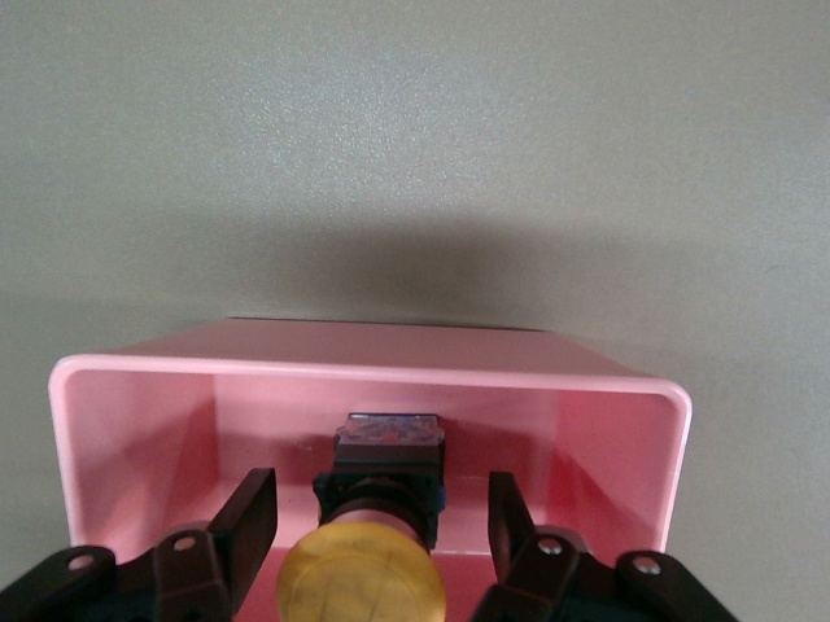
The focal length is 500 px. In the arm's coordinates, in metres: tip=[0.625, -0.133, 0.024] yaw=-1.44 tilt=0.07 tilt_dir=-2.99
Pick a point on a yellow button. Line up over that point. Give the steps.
Yellow button: pixel (361, 583)
Going straight down, the gripper lands at: (389, 454)
Offset right in the picture ≈ -0.002 m
Offset up in the picture ≈ 0.011 m (as if seen from straight overhead; perspective puts the point's pixel below the landing spot)
Picture right, in the arm's axes = (cos(yaw), sin(yaw)) = (cos(-1.44), sin(-1.44)) = (0.130, -0.991)
Picture up, in the arm's axes = (-sin(yaw), cos(yaw)) = (0.991, 0.130)
Move = offset right * picture right + offset up * picture up = -0.002 * (0.130, -0.991) + 0.011 * (0.991, 0.130) = (0.011, 0.003) m
New position = tip + move = (0.625, -0.133) + (0.011, 0.003) = (0.636, -0.130) m
Distance to move = sqrt(0.011^2 + 0.003^2) = 0.011 m
Lined up to begin with (within 0.02 m)? 0.011 < 0.02, so yes
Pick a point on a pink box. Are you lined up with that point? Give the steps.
Pink box: pixel (391, 368)
Going straight down, the gripper lands at: (389, 454)
Offset right in the picture ≈ 0.005 m
Offset up in the picture ≈ 0.056 m
Picture right, in the arm's axes = (cos(yaw), sin(yaw)) = (cos(-1.44), sin(-1.44)) = (0.130, -0.991)
Picture up, in the arm's axes = (-sin(yaw), cos(yaw)) = (0.991, 0.130)
Move = offset right * picture right + offset up * picture up = 0.005 * (0.130, -0.991) + 0.056 * (0.991, 0.130) = (0.056, 0.002) m
New position = tip + move = (0.625, -0.133) + (0.056, 0.002) = (0.681, -0.131) m
Distance to move = sqrt(0.056^2 + 0.002^2) = 0.056 m
Lined up (within 0.02 m)? 0.056 >= 0.02, so no
